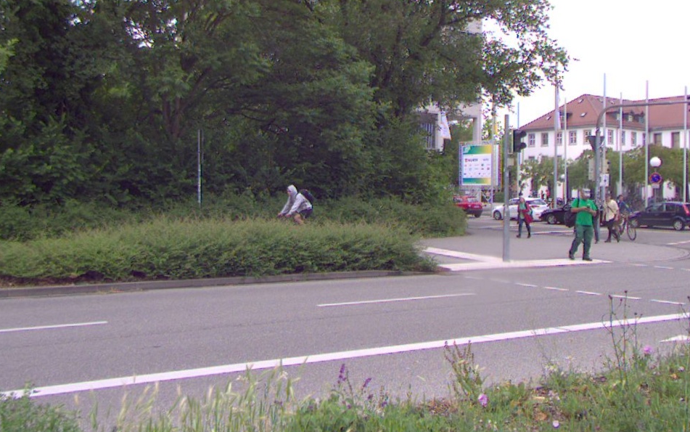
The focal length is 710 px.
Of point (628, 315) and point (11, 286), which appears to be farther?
point (11, 286)

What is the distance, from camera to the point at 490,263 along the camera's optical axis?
16.2 m

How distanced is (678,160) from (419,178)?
4017 cm

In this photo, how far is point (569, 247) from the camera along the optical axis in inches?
750

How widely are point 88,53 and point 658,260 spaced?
1502 centimetres

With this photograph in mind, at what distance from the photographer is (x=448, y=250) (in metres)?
18.3

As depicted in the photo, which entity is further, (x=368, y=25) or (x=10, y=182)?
(x=368, y=25)

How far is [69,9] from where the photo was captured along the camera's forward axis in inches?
822

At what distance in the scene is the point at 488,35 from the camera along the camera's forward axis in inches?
1412

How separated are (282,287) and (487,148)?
42.6 meters

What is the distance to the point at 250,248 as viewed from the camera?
13.3m

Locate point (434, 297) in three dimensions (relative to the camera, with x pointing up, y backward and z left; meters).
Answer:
(-1.14, -10.69, -1.31)

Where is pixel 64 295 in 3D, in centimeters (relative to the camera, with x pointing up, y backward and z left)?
(-112, -1030, 412)

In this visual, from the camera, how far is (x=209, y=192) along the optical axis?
20.3 m

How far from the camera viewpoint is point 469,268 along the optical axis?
1514 cm

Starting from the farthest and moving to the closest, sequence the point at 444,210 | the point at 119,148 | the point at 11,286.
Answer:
the point at 444,210 → the point at 119,148 → the point at 11,286

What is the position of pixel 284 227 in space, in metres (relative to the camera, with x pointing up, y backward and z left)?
(-0.21, -13.90, 1.19)

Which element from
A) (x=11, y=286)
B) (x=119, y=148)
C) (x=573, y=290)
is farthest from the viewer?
(x=119, y=148)

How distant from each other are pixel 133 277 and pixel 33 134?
867 cm

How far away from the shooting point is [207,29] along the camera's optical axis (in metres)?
23.8

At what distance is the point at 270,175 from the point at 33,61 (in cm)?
754

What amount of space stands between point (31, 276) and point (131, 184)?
9849 millimetres
